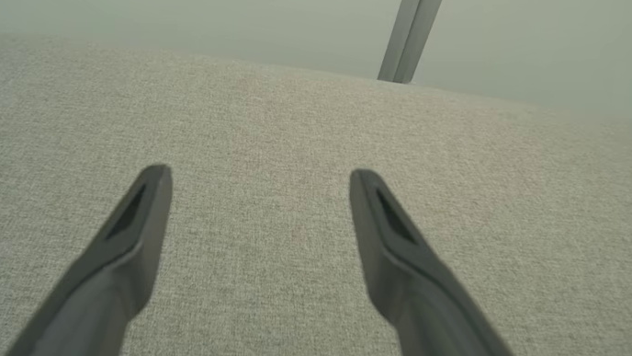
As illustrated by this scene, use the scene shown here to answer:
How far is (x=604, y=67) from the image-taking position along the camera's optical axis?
825 millimetres

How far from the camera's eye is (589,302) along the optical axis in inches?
10.99

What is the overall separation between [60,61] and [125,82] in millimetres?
73

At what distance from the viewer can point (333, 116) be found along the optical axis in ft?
1.27

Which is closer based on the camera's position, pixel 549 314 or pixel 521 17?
pixel 549 314

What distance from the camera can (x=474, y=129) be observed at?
0.42 metres

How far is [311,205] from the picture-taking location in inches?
11.27

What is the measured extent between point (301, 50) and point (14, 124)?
0.52m

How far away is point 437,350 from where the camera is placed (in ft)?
0.25

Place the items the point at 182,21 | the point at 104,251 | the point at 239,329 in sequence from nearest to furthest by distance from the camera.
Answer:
the point at 104,251
the point at 239,329
the point at 182,21

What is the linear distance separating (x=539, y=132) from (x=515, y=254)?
0.20 meters

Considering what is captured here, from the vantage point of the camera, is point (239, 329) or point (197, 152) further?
point (197, 152)

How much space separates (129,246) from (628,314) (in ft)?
0.97

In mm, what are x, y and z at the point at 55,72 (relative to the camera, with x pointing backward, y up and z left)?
(-355, 91, 224)

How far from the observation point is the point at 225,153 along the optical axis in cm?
30.8

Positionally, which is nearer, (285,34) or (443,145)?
(443,145)

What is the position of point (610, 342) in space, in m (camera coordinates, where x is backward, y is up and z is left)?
(-0.260, -0.087, -0.154)

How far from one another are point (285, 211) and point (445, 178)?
13.2 centimetres

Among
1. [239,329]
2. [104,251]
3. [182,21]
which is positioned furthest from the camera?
[182,21]

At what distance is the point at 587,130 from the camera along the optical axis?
486 millimetres

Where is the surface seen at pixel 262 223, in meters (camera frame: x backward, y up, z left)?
(-0.264, -0.027, 0.032)

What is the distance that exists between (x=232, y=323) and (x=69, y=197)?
0.401 feet

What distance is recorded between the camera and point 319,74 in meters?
0.47
